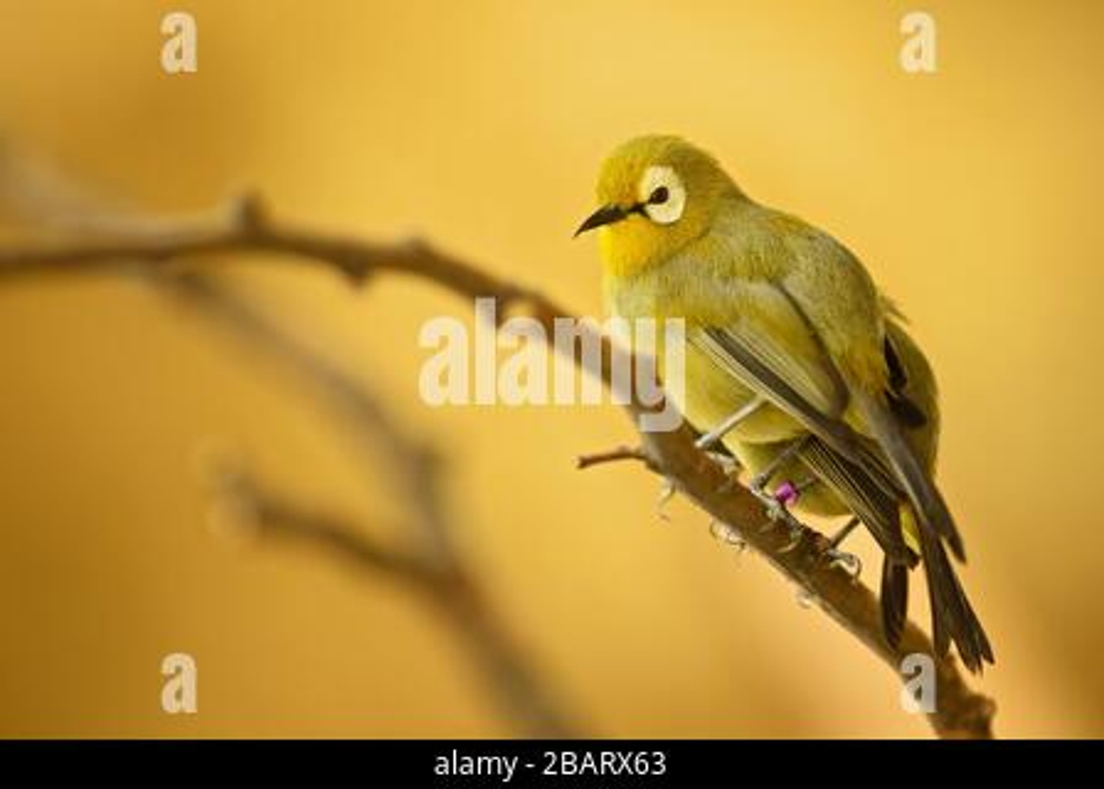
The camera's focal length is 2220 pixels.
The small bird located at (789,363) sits 15.0 inches from the camera.
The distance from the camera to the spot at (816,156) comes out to 20.6 inches.
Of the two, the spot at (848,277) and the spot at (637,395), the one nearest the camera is the spot at (637,395).
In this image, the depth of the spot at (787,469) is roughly 15.2 inches.
